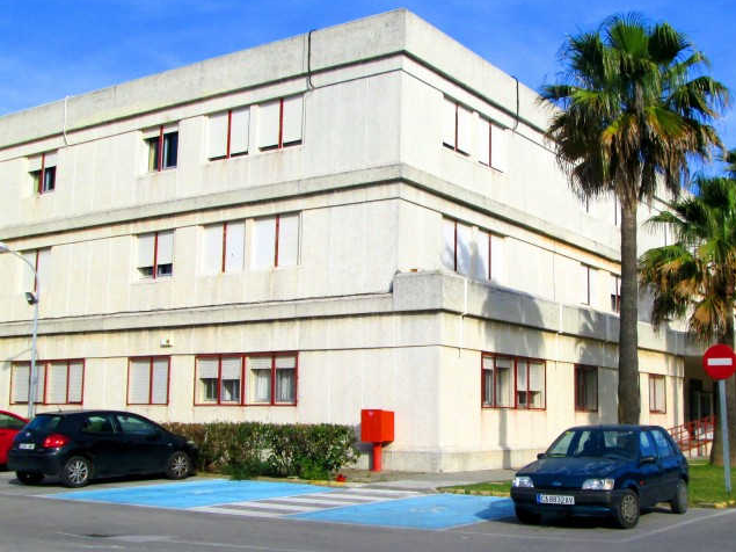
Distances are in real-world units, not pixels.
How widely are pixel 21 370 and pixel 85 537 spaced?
2251 centimetres

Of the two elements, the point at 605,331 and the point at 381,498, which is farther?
the point at 605,331

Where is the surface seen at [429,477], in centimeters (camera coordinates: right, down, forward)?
(148, 485, 2361)

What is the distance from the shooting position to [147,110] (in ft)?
106

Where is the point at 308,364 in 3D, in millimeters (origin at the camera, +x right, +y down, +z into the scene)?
(-1617, 2435, 27012)

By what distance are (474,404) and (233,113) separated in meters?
11.6

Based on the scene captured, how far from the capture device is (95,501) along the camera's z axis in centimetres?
1909

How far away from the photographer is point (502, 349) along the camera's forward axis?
2780cm

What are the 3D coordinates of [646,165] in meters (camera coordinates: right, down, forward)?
(6.47, -2.58, 22.73)

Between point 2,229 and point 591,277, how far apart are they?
2163 centimetres

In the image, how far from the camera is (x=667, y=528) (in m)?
14.6

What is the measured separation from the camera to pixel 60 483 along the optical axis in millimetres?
21885

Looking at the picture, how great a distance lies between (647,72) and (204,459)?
14.6 metres

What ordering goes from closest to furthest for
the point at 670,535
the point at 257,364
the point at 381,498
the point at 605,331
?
1. the point at 670,535
2. the point at 381,498
3. the point at 257,364
4. the point at 605,331

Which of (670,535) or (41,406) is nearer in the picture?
(670,535)

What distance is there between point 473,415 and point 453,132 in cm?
831

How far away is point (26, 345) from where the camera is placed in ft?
113

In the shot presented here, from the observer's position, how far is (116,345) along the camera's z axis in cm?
3161

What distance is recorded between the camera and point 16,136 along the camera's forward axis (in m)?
36.2

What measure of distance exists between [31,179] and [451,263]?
55.6ft

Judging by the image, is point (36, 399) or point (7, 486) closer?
point (7, 486)

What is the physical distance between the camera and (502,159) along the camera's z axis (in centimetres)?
3096

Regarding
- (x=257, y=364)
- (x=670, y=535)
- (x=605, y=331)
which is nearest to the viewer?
(x=670, y=535)
